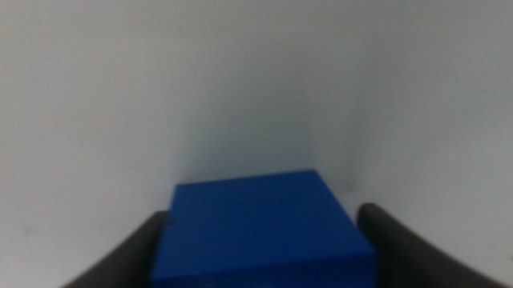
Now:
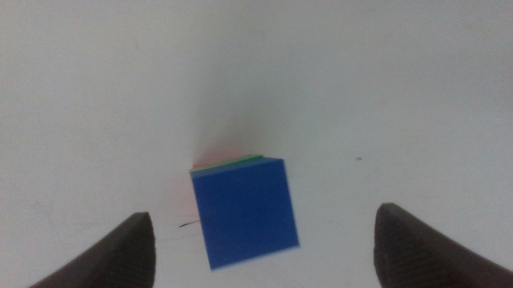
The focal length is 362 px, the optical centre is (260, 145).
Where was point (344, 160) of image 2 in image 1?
out of view
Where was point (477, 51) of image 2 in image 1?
out of view
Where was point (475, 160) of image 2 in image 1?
out of view
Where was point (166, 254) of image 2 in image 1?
out of view
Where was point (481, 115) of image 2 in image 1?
out of view
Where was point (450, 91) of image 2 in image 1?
out of view
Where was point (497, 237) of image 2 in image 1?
out of view
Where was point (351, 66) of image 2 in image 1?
out of view
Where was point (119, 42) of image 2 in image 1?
out of view
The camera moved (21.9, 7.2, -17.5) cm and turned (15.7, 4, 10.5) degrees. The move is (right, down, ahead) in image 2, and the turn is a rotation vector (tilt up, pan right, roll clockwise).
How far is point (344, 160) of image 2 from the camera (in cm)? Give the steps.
Match in image 1: out of view, so can't triangulate
Estimated depth ≈ 35.2 cm
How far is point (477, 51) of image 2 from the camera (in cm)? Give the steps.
Match in image 1: out of view, so can't triangulate
Estimated depth ≈ 38.5 cm
